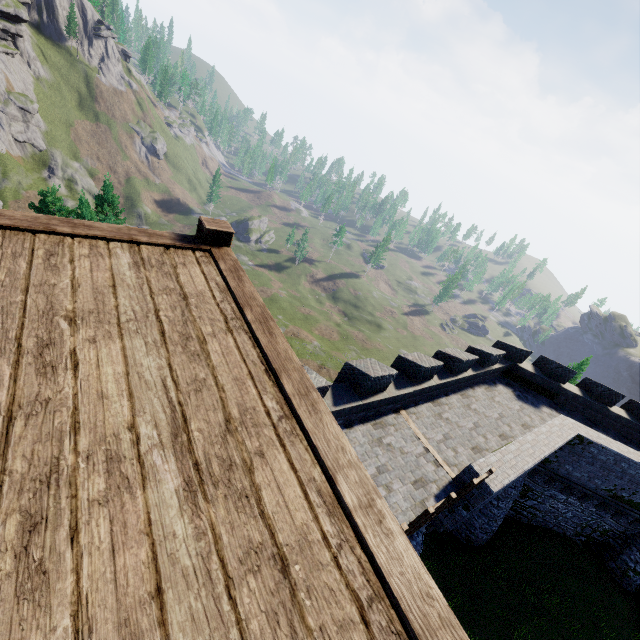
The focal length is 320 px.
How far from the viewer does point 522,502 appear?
18.1 m

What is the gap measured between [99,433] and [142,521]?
19.5 inches

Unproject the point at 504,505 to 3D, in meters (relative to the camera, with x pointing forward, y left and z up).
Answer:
(16.75, -9.66, -9.71)

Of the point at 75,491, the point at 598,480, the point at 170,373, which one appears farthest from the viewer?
the point at 598,480

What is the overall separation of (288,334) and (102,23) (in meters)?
87.8

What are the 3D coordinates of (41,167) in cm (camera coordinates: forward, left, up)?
(6322, 5502, 3013)

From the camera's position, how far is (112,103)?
77.1 meters

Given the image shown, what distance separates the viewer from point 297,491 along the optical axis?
5.70 feet

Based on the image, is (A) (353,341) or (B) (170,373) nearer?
(B) (170,373)

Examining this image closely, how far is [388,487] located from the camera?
9.73 meters

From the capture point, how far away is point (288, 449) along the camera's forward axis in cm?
192

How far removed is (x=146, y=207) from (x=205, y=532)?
90163mm

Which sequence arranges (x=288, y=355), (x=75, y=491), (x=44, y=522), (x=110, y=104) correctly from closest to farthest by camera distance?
(x=44, y=522)
(x=75, y=491)
(x=288, y=355)
(x=110, y=104)

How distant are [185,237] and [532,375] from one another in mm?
20399

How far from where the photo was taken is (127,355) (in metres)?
2.01

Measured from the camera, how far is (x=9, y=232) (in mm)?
2477

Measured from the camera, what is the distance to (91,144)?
72.1 meters

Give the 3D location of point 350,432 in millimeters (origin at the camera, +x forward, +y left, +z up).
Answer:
(10836, -1033, -3810)

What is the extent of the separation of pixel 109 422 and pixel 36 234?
1.95 meters

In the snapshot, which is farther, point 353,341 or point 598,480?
point 353,341

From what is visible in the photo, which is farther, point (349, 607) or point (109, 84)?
point (109, 84)

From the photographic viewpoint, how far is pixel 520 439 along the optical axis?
12.5m

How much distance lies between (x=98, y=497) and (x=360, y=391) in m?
9.77
